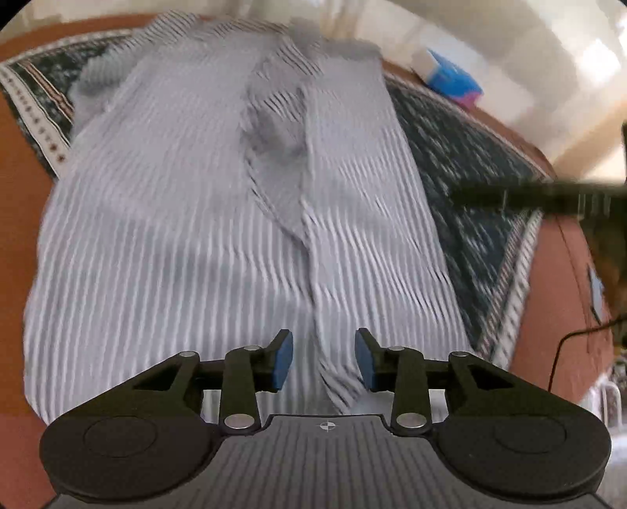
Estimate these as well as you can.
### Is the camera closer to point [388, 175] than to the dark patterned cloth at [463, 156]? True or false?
True.

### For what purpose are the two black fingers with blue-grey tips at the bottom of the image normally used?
Gripping and holding objects

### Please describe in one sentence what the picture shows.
A grey and white striped piece of fabric lies spread over a dark patterned cloth on a reddish-brown surface, with a black two-fingered gripper in the foreground.

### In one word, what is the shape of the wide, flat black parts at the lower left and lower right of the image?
Round

